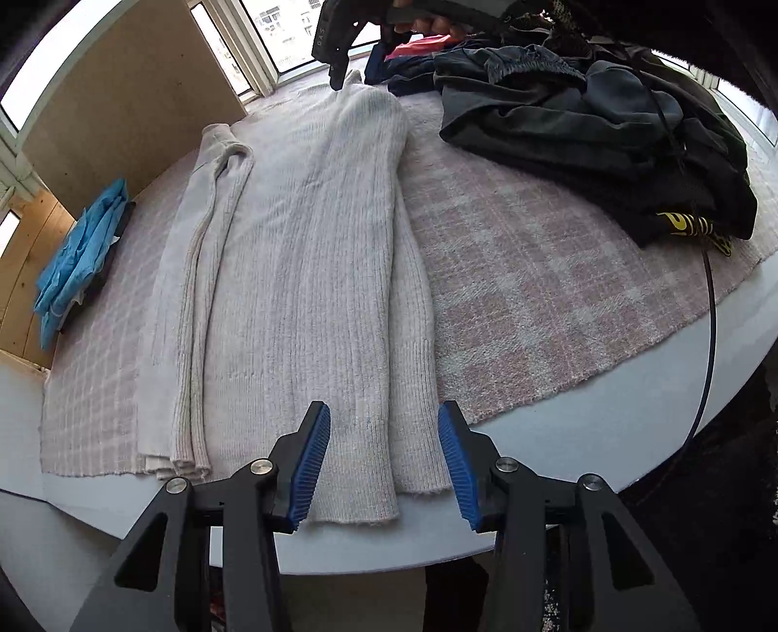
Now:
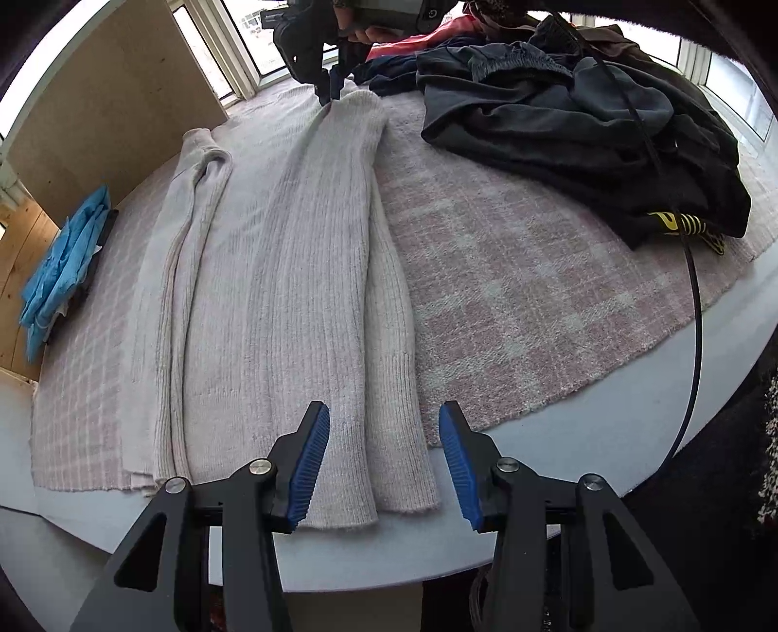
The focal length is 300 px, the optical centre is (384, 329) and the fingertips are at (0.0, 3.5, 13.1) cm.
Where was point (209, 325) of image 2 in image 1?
[232, 311]
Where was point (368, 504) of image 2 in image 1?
[390, 498]
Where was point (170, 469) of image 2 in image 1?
[187, 451]
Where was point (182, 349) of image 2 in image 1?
[204, 334]
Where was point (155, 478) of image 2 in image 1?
[173, 459]
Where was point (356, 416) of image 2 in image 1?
[380, 415]
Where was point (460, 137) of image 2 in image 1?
[477, 137]
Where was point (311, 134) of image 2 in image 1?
[332, 132]
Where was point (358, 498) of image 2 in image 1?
[381, 494]
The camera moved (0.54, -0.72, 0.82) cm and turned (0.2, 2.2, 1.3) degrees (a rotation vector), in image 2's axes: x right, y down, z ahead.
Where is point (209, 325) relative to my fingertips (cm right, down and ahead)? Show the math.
Same point in image 1: (232, 311)
Lens distortion: too large to triangulate
Depth: about 18.8 cm
Right of the camera: about -12.5 cm
Down from the camera: about -0.3 cm
Offset = (right, down, depth) - fingertips = (-12.5, -0.3, 18.8) - (0.0, 3.5, 13.1) = (-12.5, -3.8, 5.7) cm
If I closed now, would that point be between the fingertips? no
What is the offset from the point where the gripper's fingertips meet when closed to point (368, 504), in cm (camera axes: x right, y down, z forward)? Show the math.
Same point in image 1: (390, 498)
Lens distortion: too large to triangulate
Depth: about 12.9 cm
Right of the camera: about -0.8 cm
Down from the camera: about 8.6 cm
Offset = (right, down, depth) - fingertips = (-0.8, 8.6, 12.9) - (0.0, 3.5, 13.1) = (-0.8, 5.1, -0.2) cm
If I closed now, would that point be between the fingertips? no
